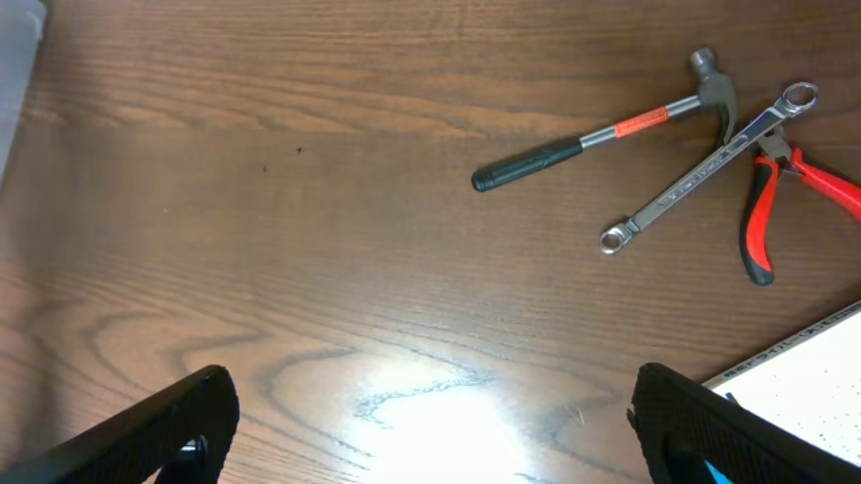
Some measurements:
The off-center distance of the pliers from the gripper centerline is 22.7cm to the right.
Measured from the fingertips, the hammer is 30.2cm away.
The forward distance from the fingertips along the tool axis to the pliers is 20.1cm.
